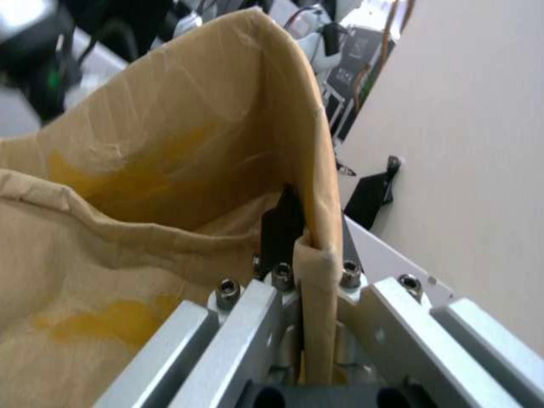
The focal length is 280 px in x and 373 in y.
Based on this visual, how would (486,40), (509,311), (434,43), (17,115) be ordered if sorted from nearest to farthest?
(17,115), (509,311), (486,40), (434,43)

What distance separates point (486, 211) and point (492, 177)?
11.1cm

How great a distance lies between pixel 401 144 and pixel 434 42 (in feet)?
1.563

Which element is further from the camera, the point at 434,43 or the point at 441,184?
the point at 434,43

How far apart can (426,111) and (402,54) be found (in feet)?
1.516

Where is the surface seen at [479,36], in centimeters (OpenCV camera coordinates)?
(101.7, -62.4, 134.6)

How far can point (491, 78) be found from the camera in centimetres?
123.9

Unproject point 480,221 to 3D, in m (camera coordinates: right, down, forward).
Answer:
(0.855, 0.048, 1.126)

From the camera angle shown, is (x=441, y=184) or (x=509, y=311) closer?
(x=509, y=311)

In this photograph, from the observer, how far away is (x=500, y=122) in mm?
1158

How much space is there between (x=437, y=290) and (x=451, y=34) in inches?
43.10

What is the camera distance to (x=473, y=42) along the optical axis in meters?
1.370

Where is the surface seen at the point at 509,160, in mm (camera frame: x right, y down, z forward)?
(941, -138, 1089)

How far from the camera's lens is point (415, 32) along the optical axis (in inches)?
69.28

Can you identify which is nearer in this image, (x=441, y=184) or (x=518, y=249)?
(x=518, y=249)

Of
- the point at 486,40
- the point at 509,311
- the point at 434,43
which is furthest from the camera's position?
the point at 434,43

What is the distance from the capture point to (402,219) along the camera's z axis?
1.466 m

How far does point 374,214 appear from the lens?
1531 millimetres

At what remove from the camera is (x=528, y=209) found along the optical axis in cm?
99.8

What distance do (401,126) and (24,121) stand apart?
1683mm

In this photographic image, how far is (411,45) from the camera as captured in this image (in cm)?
175.6

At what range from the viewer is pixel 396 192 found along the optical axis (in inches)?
60.94

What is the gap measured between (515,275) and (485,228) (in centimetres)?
16.8
